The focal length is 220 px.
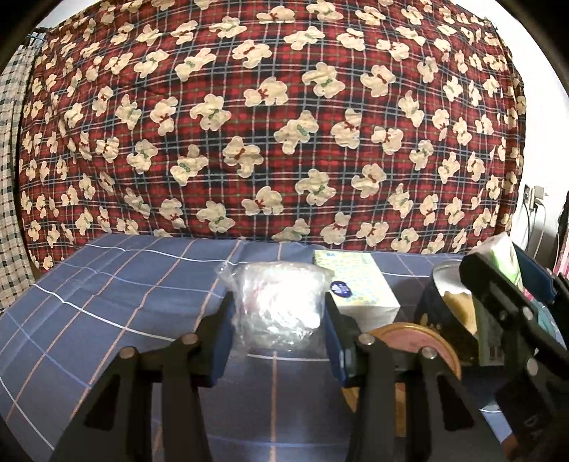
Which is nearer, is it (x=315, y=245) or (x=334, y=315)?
(x=334, y=315)

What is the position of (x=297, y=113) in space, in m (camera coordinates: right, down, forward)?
(0.033, -0.224, 0.329)

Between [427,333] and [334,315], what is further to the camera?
[427,333]

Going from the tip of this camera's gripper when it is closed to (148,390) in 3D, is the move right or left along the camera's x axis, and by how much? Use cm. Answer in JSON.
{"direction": "left", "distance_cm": 5.0}

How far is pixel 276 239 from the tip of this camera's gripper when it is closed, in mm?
323

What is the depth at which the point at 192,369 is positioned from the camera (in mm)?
64

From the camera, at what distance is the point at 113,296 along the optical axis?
241 millimetres

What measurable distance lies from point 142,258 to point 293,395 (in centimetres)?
33.8

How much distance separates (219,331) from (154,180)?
39.9 cm

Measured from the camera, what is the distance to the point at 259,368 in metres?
0.184

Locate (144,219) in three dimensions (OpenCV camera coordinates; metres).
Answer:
(-0.311, -0.054, 0.434)

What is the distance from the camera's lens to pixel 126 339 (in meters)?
0.183

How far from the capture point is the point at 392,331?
16.3cm

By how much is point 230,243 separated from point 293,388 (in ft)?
1.034

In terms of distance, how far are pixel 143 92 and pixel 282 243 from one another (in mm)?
436

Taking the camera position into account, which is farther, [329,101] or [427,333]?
[329,101]

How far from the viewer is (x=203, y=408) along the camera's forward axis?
0.135 metres

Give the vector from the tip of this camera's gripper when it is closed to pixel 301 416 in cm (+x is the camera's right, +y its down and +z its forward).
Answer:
(2.0, 10.9, 0.7)

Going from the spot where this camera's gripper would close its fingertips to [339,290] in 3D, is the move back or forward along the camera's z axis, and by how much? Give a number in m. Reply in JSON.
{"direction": "forward", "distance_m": 0.093}

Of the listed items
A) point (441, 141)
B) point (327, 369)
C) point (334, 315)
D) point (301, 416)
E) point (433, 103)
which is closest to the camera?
point (334, 315)

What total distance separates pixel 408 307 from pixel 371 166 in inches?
10.59

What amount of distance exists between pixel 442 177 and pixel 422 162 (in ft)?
0.261

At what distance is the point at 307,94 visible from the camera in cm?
31.3

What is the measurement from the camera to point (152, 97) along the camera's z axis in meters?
0.299

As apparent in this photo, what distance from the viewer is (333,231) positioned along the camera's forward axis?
448mm

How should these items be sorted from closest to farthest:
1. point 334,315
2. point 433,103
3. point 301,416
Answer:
point 334,315 → point 301,416 → point 433,103

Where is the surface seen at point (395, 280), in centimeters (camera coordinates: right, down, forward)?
(21.2, 6.8, 34.8)
